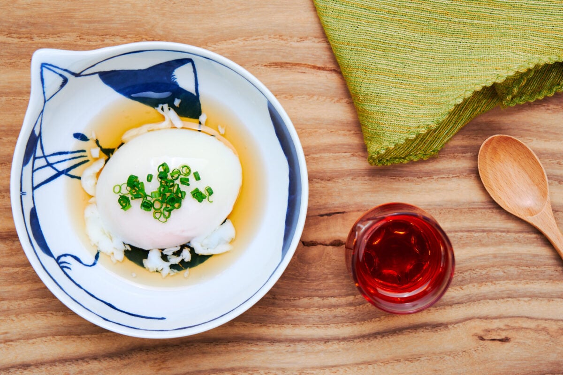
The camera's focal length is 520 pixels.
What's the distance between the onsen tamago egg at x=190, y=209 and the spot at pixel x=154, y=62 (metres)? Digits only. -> 0.066
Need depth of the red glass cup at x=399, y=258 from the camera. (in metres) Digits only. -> 0.237
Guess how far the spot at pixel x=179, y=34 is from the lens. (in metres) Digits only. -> 0.237
